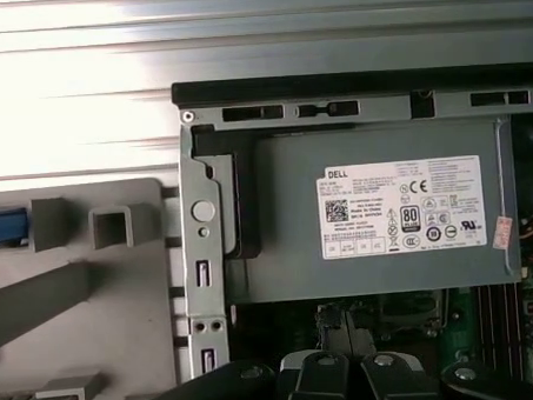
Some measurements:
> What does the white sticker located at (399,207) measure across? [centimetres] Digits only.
4.2
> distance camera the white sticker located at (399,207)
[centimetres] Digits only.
21.7
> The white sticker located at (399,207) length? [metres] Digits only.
0.078
